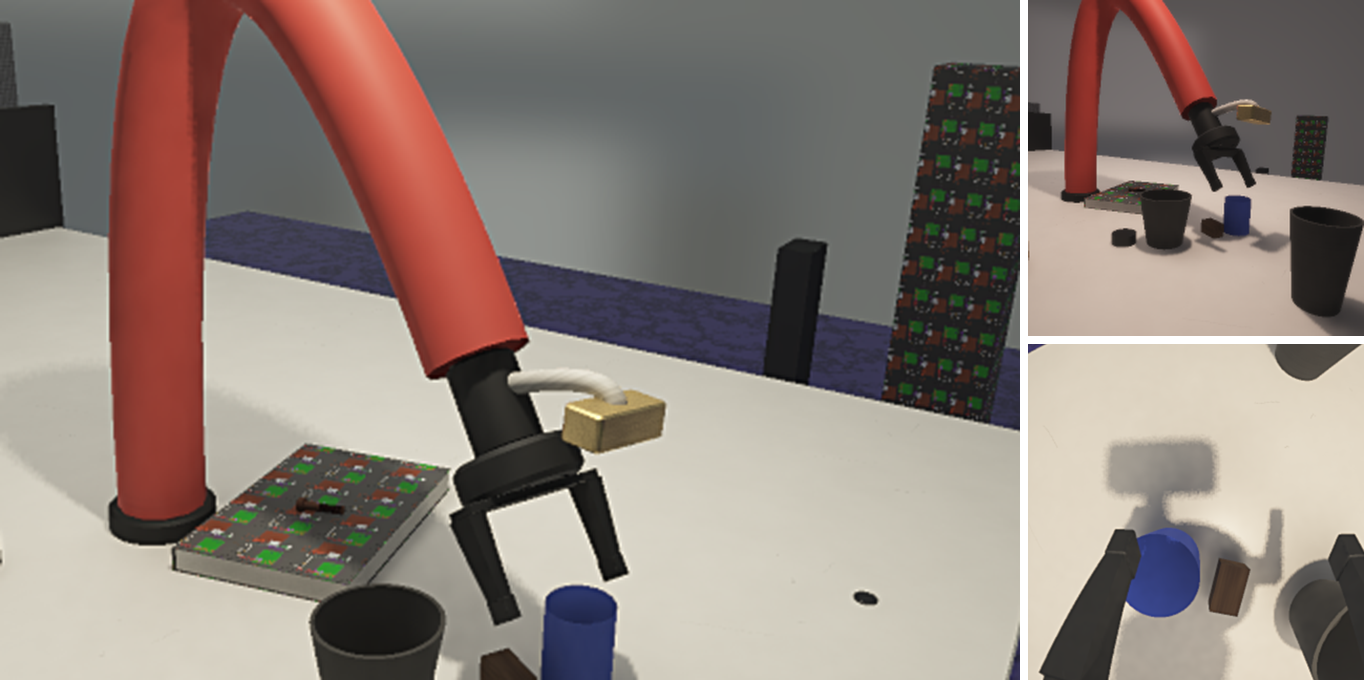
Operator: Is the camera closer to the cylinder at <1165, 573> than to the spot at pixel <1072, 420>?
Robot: yes
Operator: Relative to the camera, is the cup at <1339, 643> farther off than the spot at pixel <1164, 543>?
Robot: yes
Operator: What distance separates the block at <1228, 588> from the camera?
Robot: approx. 17.4 cm
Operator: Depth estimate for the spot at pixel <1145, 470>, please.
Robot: approx. 19.9 cm
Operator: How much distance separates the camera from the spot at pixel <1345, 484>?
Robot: approx. 19.7 cm
